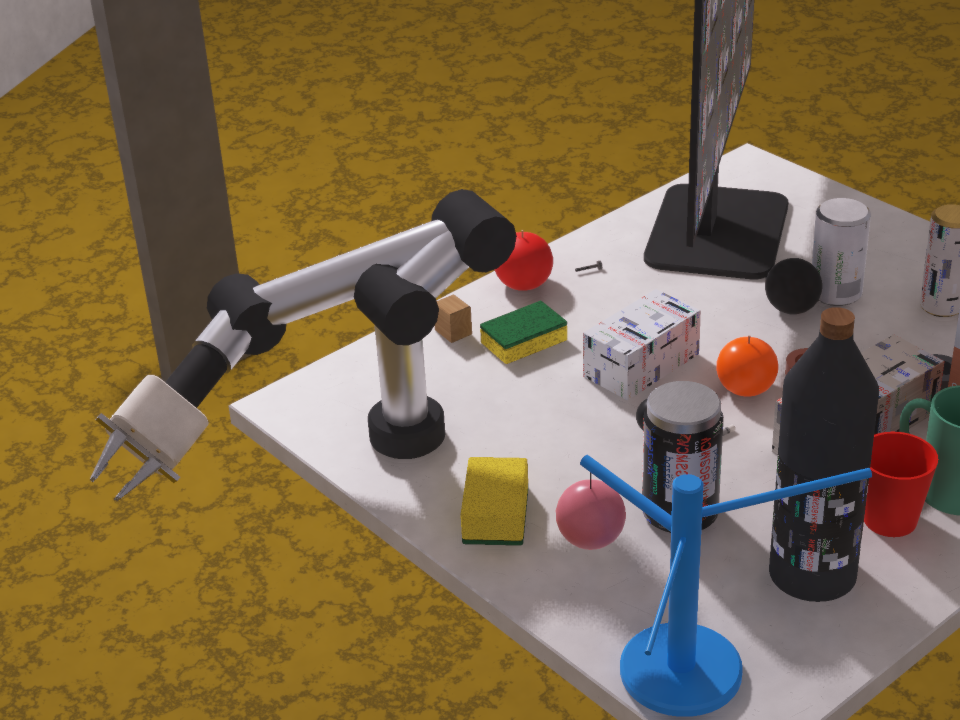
Operator: Which object lies further away from the lens, the sponge at column 523, row 332 or point column 921, row 24? Reply in plain English.
Robot: Point column 921, row 24 is further away.
Operator: distance from camera to point column 306, row 168, in m? Reply in plain English.
Robot: 4.13 metres.
Operator: Looking at this photo, is the jar at column 682, row 443 farther from the camera than the block at column 453, row 318?
Robot: No
Operator: please estimate depth for point column 74, row 69
(in m) Reply in plain English.
Robot: 4.67 metres or so.
